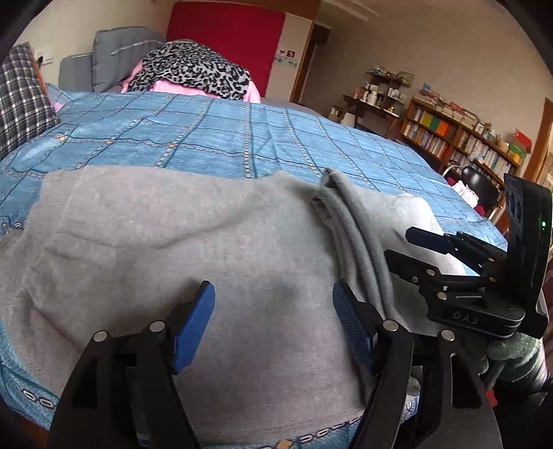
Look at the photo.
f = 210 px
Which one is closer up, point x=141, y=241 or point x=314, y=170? Point x=141, y=241.
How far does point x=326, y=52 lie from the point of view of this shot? 366.9 cm.
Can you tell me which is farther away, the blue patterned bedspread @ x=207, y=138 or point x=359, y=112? Point x=359, y=112.
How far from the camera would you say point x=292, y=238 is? 18.6 cm.
